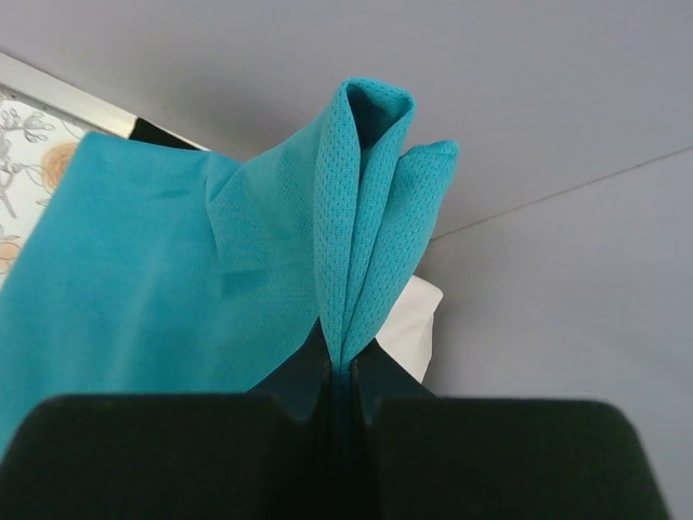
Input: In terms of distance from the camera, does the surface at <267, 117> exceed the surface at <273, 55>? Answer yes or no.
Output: Yes
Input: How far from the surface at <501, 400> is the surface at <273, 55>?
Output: 0.246 m or so.
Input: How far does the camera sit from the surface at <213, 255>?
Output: About 0.229 m.
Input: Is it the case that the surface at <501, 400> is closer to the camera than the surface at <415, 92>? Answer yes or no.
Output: Yes
